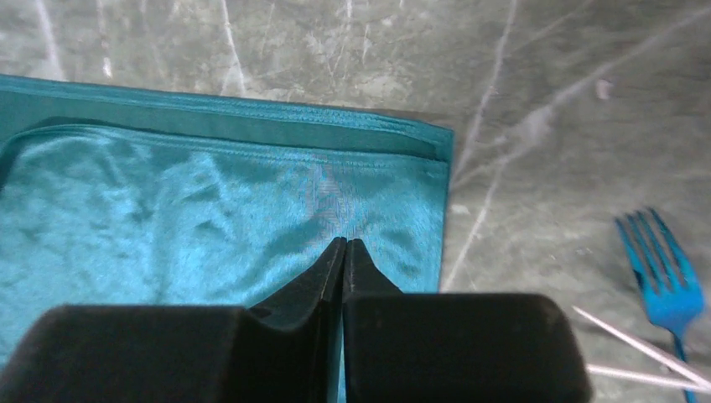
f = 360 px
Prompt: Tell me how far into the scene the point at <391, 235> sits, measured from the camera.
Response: Estimated at 20.2 cm.

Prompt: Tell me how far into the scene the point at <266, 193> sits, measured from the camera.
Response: Estimated at 20.8 cm.

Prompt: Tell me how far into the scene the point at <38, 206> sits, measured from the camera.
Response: Estimated at 23.7 cm.

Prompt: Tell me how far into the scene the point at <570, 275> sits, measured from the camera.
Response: Estimated at 19.2 cm.

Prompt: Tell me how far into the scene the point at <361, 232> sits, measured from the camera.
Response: Estimated at 20.4 cm.

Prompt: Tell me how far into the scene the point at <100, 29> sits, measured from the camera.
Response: Estimated at 19.7 cm.

